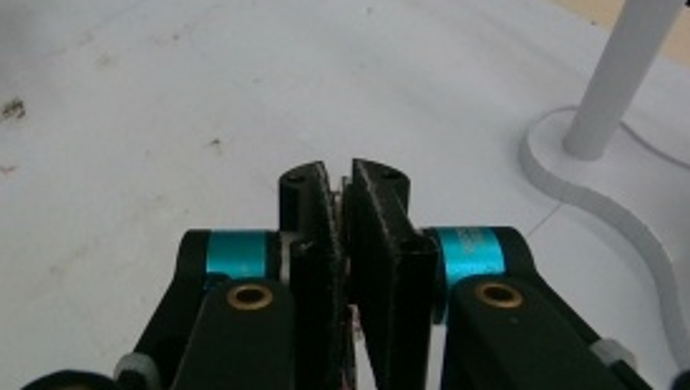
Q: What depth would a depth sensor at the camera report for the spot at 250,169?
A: ~32.1 cm
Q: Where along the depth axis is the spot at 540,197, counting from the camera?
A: ~30.3 cm
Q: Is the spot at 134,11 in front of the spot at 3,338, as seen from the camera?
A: Nope
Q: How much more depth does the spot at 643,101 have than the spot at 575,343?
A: ~27.5 cm
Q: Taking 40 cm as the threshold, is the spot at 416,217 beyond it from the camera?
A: Nope
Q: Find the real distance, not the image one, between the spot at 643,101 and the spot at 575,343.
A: ~32.0 cm
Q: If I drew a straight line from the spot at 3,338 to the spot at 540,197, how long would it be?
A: ~29.0 cm
